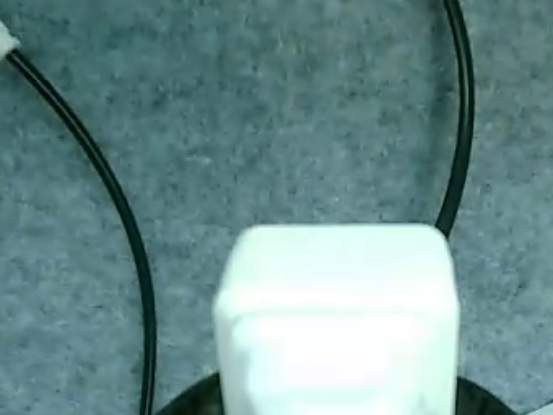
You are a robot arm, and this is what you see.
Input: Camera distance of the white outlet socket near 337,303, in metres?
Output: 0.093 metres.
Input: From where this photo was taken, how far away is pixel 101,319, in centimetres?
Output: 21.7 centimetres.
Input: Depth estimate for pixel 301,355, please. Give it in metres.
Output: 0.094 metres.
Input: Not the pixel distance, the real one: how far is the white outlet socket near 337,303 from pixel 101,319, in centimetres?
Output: 13.9 centimetres.
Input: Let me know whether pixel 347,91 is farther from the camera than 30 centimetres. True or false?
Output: False.
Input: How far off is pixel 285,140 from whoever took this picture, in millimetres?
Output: 211 millimetres.
